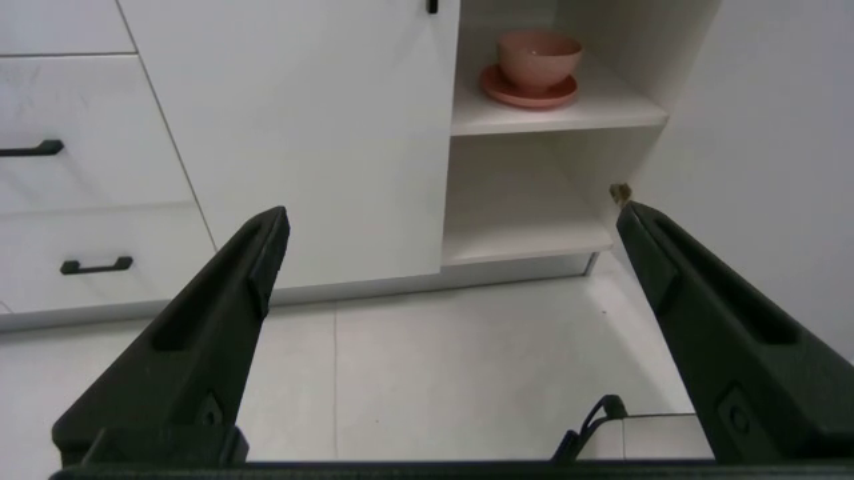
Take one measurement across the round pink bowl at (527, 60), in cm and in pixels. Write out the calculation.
True span ≈ 13.0 cm
Opposite edges: (499, 60), (579, 60)
Span in the image = 579 - 499 = 80 px
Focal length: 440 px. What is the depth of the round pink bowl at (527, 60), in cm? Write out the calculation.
Depth = focal length × true span / span in the image = 440 × 13.0 / 80 = 71.5 cm
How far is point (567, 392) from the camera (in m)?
0.80
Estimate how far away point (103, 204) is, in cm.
64.8
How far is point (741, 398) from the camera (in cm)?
8.2
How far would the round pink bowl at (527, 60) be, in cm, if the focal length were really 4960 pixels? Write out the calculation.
Depth = focal length × true span / span in the image = 4960 × 13.0 / 80 = 806.0 cm
